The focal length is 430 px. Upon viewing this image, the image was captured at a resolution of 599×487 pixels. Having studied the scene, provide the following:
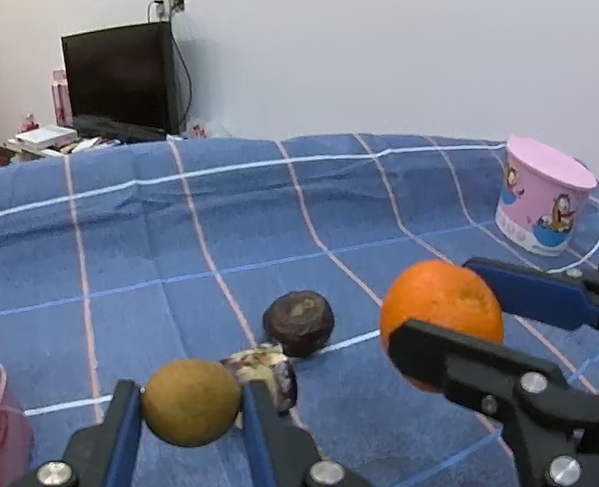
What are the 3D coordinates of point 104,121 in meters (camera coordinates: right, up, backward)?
(-0.851, 0.573, -1.721)

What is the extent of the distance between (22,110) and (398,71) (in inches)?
108.96

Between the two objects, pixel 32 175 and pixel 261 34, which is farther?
pixel 261 34

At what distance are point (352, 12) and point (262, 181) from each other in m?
0.986

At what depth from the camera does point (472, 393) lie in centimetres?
10.0

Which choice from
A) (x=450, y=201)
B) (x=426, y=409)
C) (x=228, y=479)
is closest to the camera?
(x=228, y=479)

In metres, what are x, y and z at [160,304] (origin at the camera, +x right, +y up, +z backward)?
(-0.085, -0.037, -0.249)

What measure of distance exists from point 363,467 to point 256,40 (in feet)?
4.579

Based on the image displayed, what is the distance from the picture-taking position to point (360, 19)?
3.559ft

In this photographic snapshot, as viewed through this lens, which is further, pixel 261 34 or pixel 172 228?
pixel 261 34

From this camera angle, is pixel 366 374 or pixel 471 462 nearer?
pixel 471 462

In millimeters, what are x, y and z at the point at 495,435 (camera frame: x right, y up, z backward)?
(105, -90, -182)

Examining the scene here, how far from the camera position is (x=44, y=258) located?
26.2 centimetres

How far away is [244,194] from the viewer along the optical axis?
1.090 feet

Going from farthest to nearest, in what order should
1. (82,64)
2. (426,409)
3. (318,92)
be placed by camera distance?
1. (82,64)
2. (318,92)
3. (426,409)

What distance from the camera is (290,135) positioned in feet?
4.558

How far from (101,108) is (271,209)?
5.599 ft

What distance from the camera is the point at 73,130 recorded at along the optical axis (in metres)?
1.829

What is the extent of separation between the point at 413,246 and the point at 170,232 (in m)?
0.196

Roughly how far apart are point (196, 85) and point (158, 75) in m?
0.158

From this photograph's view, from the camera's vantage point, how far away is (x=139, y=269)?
276 mm

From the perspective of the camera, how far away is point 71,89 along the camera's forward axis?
1.758 m

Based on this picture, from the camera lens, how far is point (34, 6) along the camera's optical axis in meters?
1.988
